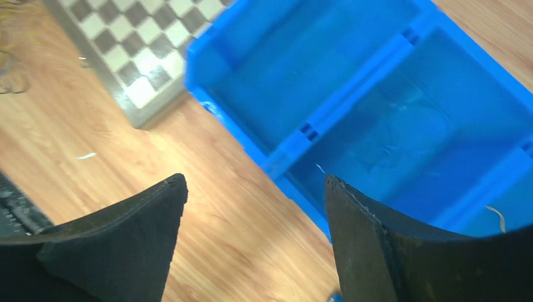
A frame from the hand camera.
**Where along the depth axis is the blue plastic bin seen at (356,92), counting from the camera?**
26.3 cm.

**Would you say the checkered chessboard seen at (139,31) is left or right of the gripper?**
Left.

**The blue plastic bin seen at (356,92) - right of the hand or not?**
Yes.

